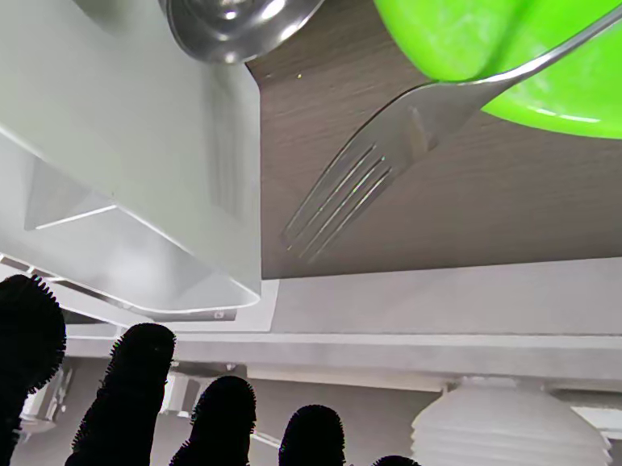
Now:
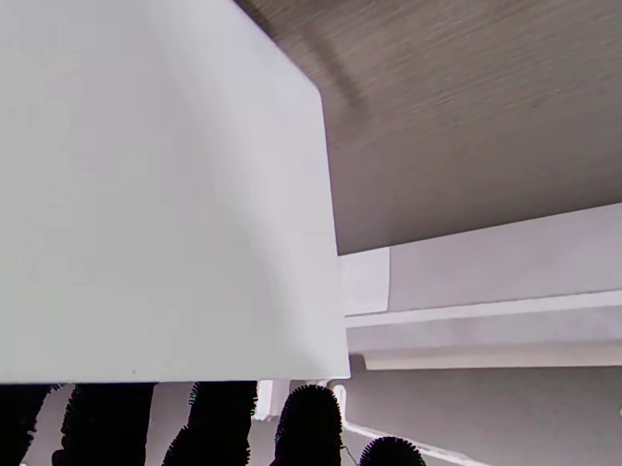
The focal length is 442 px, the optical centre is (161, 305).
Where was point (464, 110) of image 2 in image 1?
[308, 188]
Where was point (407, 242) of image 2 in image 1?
[293, 277]
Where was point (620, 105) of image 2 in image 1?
[412, 201]
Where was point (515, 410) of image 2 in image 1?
[344, 418]
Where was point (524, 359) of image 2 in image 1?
[357, 379]
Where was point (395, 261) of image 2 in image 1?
[282, 292]
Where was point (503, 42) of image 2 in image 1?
[322, 150]
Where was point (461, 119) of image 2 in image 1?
[308, 194]
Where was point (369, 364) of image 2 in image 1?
[249, 373]
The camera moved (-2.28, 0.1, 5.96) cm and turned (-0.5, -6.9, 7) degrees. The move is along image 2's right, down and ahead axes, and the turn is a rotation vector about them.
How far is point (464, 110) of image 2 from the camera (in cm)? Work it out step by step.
Same point in image 1: (308, 188)
Lens distortion: small
Without the rotation = (308, 188) rotated by (0.5, 6.9, -7) degrees = (353, 157)
Disparity in x = 353 − 464 = -111 px
Pixels from centre = 353 − 161 = 192 px
Depth = (focal length × move right − pixels from centre × move ahead) / disparity = (442 × (-2.28) − 192 × 5.96) / (-111) = (-1007.76 − 1144.32) / (-111) = -2152.08 / (-111) = 19.4 cm
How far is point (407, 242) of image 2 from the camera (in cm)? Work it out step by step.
Same point in image 1: (293, 277)
Lens distortion: small
Without the rotation = (293, 277) rotated by (0.5, 6.9, -7) degrees = (348, 252)
Disparity in x = 348 − 407 = -59 px
Pixels from centre = 348 − 161 = 187 px
Depth = (focal length × move right − pixels from centre × move ahead) / disparity = (442 × (-2.28) − 187 × 5.96) / (-59) = (-1007.76 − 1114.52) / (-59) = -2122.28 / (-59) = 36.0 cm
